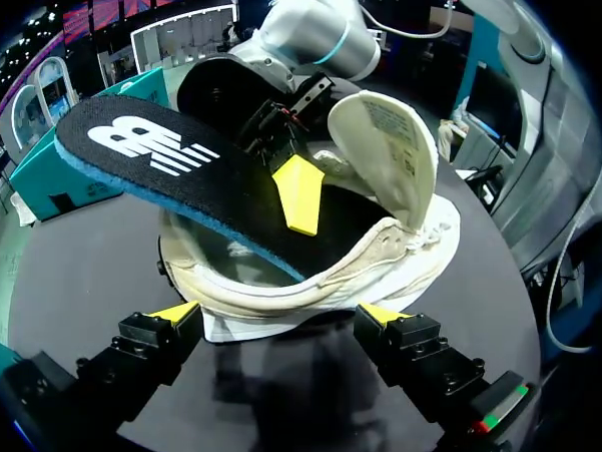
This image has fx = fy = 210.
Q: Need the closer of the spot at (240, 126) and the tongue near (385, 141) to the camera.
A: Pretty sure it's the tongue near (385, 141).
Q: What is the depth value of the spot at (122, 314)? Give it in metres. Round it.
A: It's 0.15 metres away.
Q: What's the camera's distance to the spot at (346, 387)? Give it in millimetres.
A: The depth is 134 millimetres.
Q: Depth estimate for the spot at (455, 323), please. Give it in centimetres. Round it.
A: The spot at (455, 323) sits about 17 centimetres away.
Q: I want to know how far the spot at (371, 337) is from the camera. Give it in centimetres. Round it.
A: The depth is 9 centimetres.
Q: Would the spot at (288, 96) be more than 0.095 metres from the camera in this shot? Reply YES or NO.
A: YES
